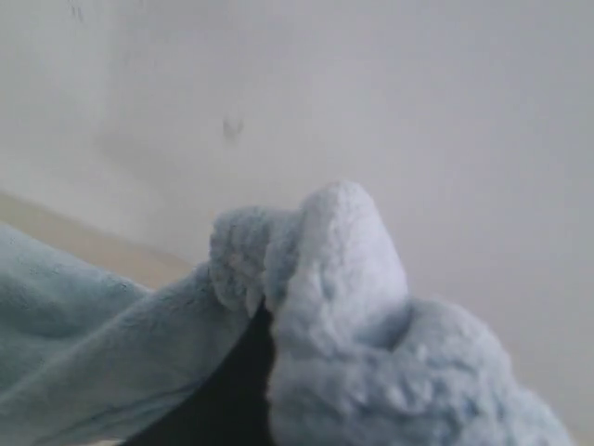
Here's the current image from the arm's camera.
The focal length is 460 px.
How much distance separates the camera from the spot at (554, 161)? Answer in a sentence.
The range from the camera to the spot at (554, 161) is 42.1 centimetres.
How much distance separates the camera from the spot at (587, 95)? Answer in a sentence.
The range from the camera to the spot at (587, 95) is 38.1 centimetres.
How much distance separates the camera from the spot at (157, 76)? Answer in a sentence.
The range from the camera to the spot at (157, 76) is 51.7 centimetres.
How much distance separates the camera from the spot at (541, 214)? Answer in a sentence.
The range from the camera to the spot at (541, 214) is 45.4 centimetres.
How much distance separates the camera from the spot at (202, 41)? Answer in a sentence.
The range from the camera to the spot at (202, 41) is 47.3 centimetres.
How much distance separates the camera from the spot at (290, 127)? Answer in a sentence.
The range from the camera to the spot at (290, 127) is 49.8 centimetres.
